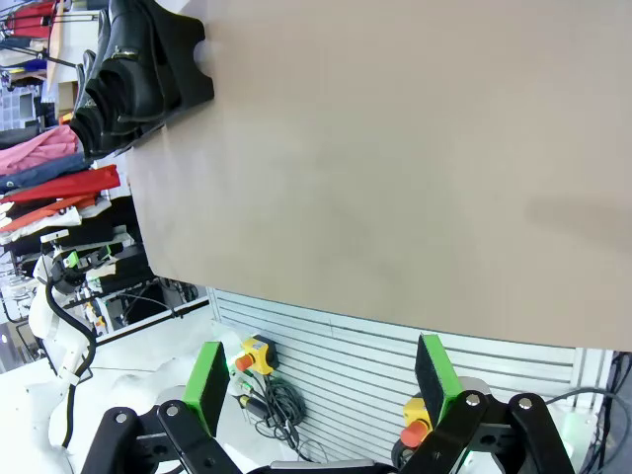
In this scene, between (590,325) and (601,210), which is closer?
(601,210)

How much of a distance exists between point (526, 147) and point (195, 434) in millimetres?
330

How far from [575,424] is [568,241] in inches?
13.54

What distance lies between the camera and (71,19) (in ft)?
7.422

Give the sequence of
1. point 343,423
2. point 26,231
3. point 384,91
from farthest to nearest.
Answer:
point 26,231 → point 343,423 → point 384,91

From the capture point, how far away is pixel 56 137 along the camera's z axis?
151.9cm

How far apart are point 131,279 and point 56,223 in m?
1.418

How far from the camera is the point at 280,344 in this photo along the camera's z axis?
2.893 ft

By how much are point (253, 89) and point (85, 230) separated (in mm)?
1705

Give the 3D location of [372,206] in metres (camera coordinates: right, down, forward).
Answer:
(0.064, -0.043, 0.419)

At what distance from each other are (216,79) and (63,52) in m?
3.086

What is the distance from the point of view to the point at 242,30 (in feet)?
1.590

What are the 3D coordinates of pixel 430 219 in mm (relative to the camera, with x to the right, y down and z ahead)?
(120, -26, 373)

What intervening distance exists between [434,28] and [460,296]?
28.6cm

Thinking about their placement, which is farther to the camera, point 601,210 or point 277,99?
point 277,99

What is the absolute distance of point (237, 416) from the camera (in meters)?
1.170

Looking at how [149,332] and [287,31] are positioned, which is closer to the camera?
[287,31]

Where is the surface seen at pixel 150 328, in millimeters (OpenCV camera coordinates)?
(-624, 316, 1213)

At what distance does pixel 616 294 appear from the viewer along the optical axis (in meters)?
0.249

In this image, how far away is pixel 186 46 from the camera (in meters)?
0.519

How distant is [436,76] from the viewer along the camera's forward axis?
32.0cm

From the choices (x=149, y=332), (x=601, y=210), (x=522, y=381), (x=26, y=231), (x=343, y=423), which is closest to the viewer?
(x=601, y=210)

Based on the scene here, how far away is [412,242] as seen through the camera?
1.301 feet
